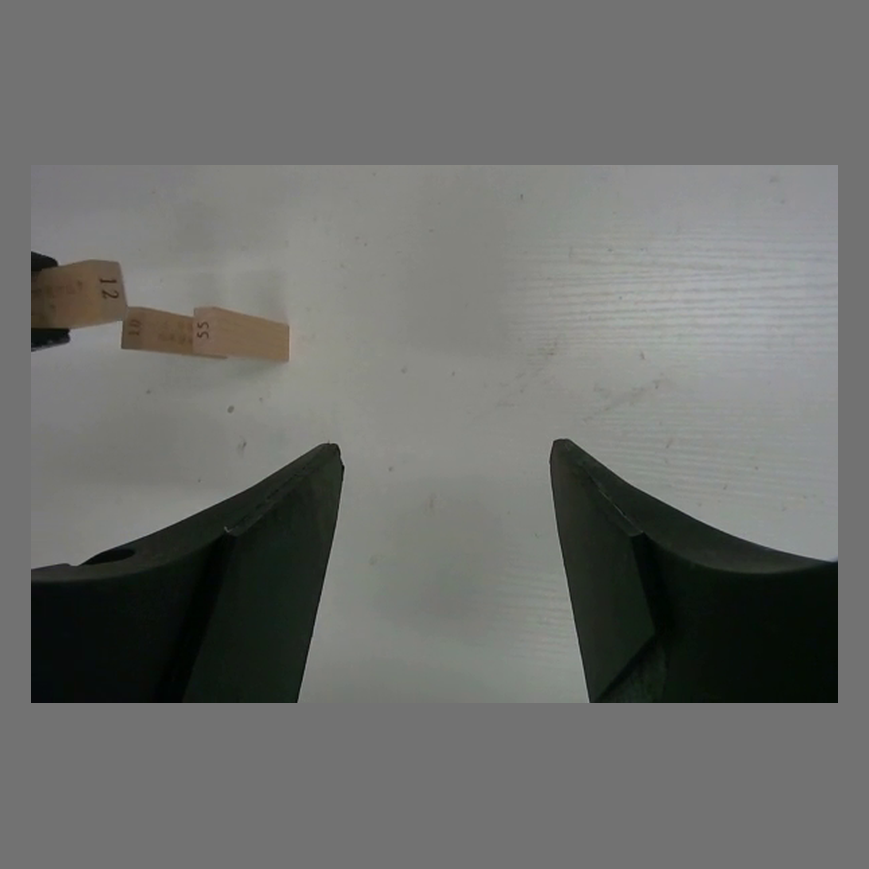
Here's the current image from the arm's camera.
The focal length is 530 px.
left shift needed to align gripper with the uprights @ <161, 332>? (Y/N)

Y

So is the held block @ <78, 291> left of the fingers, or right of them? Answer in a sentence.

I'd say left.

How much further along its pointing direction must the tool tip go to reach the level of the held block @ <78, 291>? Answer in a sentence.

The held block @ <78, 291> is 8.7 centimeters ahead.

